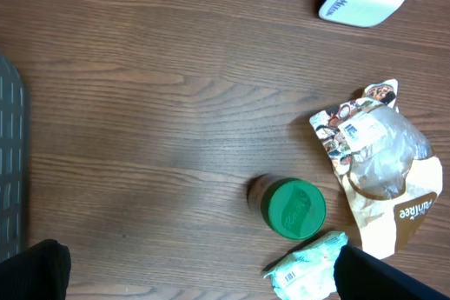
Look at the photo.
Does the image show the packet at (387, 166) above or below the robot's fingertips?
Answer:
above
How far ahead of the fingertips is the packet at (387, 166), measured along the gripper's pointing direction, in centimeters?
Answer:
24.7
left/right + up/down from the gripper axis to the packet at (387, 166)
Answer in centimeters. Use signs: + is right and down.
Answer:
[23.9, 9.6]
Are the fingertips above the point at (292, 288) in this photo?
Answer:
yes
